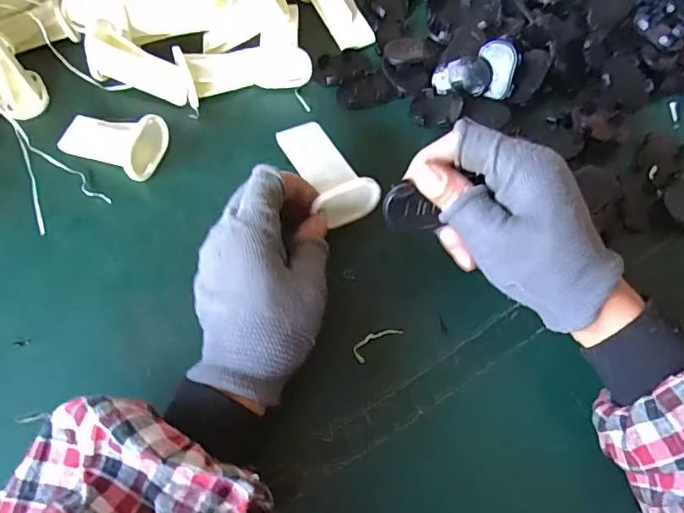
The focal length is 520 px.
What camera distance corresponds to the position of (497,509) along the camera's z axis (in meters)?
0.291

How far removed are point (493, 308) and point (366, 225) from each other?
0.319 feet

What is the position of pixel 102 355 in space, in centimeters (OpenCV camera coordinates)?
(-15.4, 6.4, 33.6)

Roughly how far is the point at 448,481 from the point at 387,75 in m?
0.298

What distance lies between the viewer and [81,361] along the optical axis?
0.334 meters

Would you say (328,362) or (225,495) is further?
(328,362)

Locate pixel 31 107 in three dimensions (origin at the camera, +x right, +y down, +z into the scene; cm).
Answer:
(-24.6, -11.9, 41.3)

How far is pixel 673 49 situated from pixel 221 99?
36.0 centimetres

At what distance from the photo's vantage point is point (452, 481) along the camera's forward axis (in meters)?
0.296

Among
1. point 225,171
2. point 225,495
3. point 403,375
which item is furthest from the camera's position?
point 225,171

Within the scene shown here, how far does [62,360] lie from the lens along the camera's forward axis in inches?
13.14

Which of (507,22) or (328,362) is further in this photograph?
(507,22)

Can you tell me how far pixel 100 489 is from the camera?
23.9 centimetres

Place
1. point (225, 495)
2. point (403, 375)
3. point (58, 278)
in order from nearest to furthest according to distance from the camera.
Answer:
point (225, 495)
point (403, 375)
point (58, 278)

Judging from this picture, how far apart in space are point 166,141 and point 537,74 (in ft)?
0.934

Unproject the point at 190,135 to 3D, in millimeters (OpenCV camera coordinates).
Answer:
(-117, -93, 404)

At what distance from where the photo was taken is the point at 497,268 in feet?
0.902

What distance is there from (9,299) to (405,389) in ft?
0.877

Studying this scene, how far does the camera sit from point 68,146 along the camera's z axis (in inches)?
15.38

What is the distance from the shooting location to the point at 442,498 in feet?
0.962

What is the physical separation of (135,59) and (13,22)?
0.130 meters

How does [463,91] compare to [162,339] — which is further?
[463,91]

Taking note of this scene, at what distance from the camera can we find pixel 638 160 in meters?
0.382
